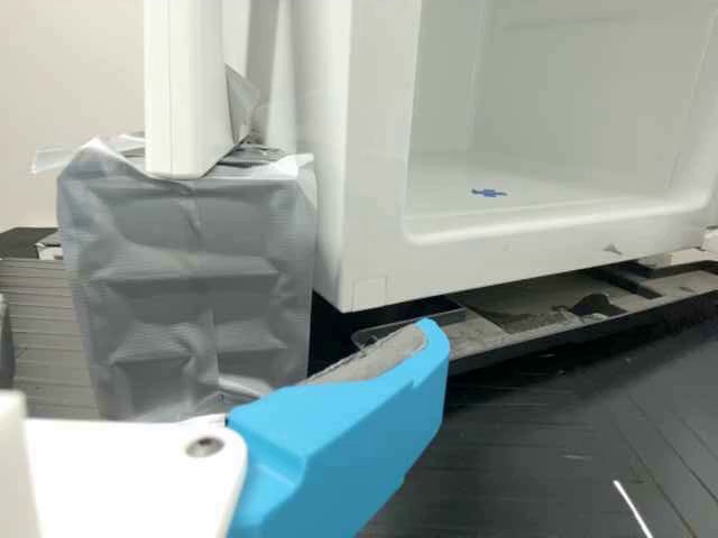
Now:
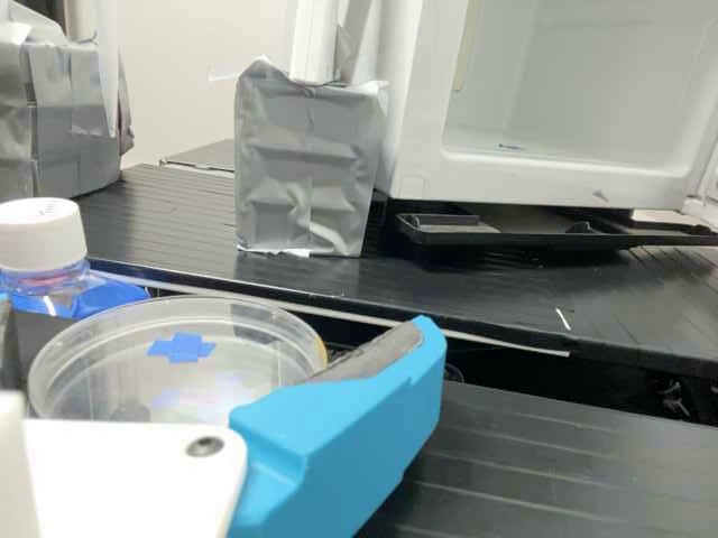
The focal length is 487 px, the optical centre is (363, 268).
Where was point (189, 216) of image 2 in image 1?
[44, 363]
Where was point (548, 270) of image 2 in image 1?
[572, 379]
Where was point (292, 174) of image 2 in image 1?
[178, 312]
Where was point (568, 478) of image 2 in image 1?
out of view
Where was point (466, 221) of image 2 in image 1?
[450, 317]
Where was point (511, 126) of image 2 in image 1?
[471, 147]
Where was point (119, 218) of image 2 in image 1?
out of view
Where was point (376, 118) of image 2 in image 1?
[300, 211]
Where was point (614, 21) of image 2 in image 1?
[586, 18]
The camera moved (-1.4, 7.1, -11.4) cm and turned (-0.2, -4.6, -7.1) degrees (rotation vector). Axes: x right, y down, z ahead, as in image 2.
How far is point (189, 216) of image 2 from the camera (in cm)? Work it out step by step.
In image 1: (44, 363)
Lens distortion: small
With the camera's turn undone = (44, 363) rotated by (0.2, 4.6, 7.1) degrees = (89, 321)
Parallax in y = 321 - 216 = 105 px
Pixels from centre = 321 - 268 = 53 px
Depth = (focal length · move down - pixels from centre · move ahead) / parallax = (487 · 7.1 - 53 · (-11.4)) / 105 = (3457.7 - (-604.2)) / 105 = 4061.9 / 105 = 38.7 cm
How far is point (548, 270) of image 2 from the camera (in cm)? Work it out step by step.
In image 1: (572, 379)
Lens distortion: small
With the camera's turn undone = (572, 379) rotated by (0.2, 4.6, 7.1) degrees = (604, 410)
Parallax in y = 410 - 270 = 140 px
Pixels from centre = 410 - 268 = 142 px
Depth = (focal length · move down - pixels from centre · move ahead) / parallax = (487 · 7.1 - 142 · (-11.4)) / 140 = (3457.7 - (-1618.8)) / 140 = 5076.5 / 140 = 36.3 cm
